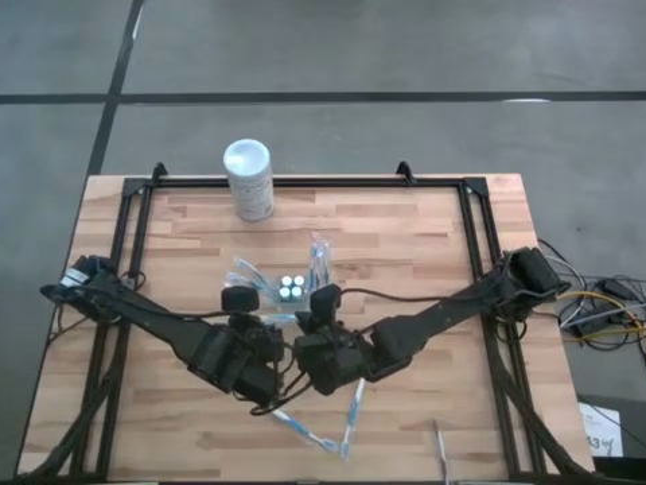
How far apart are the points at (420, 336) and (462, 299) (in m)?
0.084
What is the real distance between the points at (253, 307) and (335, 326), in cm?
15.4
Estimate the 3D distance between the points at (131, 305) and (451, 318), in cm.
47.1
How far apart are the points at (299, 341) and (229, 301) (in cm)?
14.0
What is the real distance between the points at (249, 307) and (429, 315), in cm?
29.6
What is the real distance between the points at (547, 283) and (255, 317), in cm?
47.7
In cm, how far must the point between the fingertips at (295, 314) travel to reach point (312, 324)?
7.9
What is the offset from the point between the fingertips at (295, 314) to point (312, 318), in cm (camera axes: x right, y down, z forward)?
3.2, -0.5, -7.6
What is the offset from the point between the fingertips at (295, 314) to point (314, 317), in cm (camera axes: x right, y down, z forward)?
3.4, -0.8, -7.7
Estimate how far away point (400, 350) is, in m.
0.659
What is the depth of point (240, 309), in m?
0.741
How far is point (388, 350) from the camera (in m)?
0.666
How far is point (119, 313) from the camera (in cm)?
59.9
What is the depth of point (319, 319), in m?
0.778
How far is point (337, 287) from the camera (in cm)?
77.6
